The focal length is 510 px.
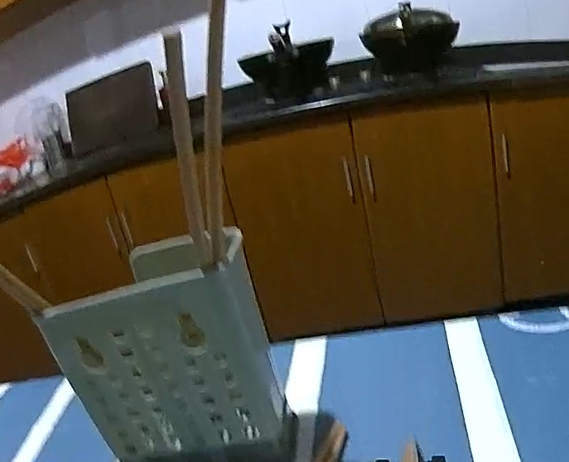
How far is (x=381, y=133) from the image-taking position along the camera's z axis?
1356mm

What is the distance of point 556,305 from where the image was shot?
1.428 meters

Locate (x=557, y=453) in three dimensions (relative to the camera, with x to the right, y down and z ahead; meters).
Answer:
(0.157, 0.127, 0.245)

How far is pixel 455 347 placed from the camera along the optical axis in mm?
378

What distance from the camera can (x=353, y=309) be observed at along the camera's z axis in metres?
1.551

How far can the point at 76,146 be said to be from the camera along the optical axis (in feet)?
6.689

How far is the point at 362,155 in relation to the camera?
138.3 cm

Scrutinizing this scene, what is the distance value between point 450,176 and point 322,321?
59.5cm

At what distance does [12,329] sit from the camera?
1793 millimetres

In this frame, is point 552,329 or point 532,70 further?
point 532,70

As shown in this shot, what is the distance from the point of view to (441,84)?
1.289 meters

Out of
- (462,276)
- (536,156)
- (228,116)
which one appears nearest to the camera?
(536,156)

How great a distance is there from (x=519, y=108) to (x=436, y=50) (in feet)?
1.188

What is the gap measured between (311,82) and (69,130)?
1116 millimetres

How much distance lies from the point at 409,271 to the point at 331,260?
23.3 cm

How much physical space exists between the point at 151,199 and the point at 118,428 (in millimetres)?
1273

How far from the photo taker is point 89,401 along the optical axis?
299 mm

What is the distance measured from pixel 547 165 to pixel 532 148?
65 mm

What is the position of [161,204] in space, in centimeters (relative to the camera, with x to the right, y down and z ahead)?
(-37.2, -8.9, 152.5)

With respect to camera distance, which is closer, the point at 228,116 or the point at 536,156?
the point at 536,156

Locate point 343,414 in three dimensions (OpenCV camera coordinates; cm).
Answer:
(3.9, 12.7, 33.8)

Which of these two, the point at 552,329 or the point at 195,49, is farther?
the point at 195,49

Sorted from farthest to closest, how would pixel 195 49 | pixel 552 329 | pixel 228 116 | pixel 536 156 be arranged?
pixel 195 49 > pixel 228 116 > pixel 536 156 > pixel 552 329
